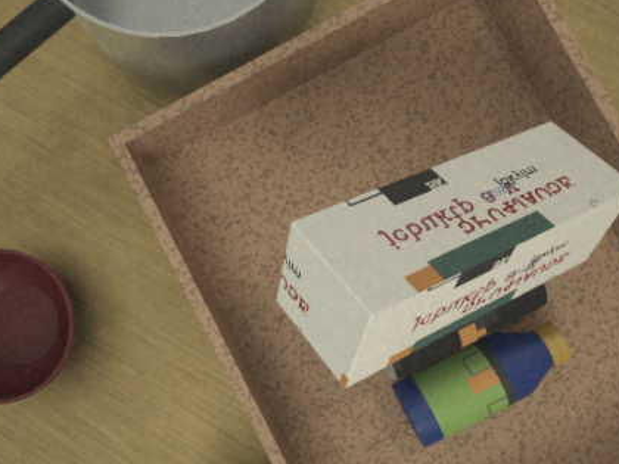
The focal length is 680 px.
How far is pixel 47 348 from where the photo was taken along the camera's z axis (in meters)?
0.513

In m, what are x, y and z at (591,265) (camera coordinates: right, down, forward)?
(0.207, 0.026, 0.518)

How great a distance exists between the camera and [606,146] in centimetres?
47.2

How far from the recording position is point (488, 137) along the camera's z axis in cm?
52.9

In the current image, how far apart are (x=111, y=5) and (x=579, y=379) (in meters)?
0.457

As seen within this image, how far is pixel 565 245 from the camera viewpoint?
406mm

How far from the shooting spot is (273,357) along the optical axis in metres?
0.512

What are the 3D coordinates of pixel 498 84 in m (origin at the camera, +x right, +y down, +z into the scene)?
(0.142, -0.110, 0.534)

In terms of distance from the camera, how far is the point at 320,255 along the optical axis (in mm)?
333

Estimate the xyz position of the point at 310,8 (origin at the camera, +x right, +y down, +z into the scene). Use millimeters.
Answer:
(0, -167, 526)

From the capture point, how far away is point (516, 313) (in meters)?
0.462

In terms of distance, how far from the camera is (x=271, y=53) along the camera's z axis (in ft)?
1.522

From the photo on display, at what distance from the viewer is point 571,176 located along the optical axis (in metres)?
0.407
